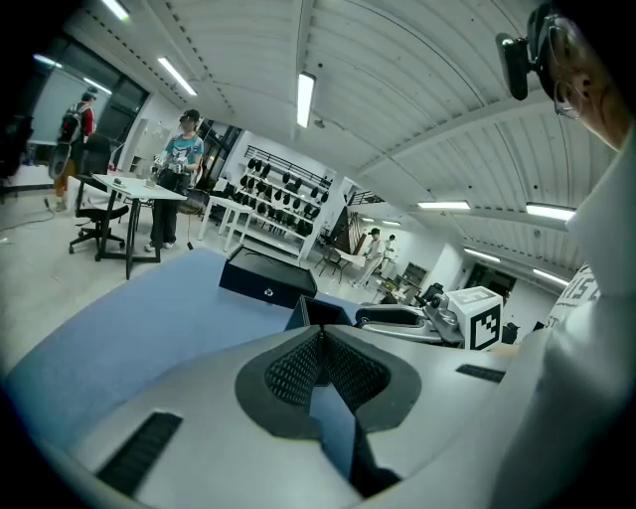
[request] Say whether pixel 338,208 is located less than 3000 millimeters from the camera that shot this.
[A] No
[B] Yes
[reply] A
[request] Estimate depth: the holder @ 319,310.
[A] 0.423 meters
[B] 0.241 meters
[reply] B
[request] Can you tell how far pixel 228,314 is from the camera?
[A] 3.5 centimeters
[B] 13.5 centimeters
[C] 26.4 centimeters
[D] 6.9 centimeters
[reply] C
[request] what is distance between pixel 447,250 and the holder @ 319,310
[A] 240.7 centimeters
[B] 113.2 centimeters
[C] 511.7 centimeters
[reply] C
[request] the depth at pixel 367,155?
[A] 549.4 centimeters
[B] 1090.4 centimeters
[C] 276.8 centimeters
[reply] C
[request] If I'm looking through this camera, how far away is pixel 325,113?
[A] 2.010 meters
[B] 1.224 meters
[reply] A
